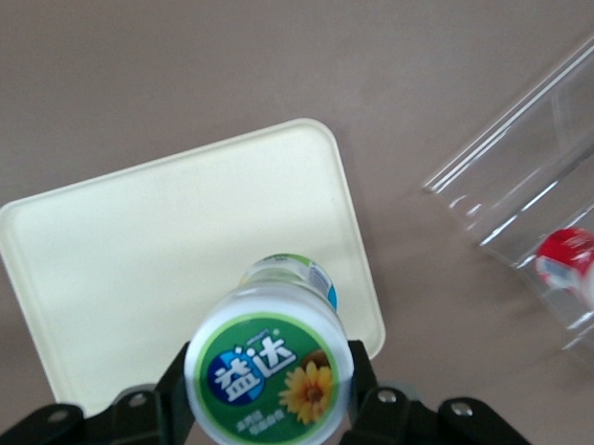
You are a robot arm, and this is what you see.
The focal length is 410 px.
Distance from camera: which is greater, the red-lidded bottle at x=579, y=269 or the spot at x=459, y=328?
Looks like the spot at x=459, y=328.
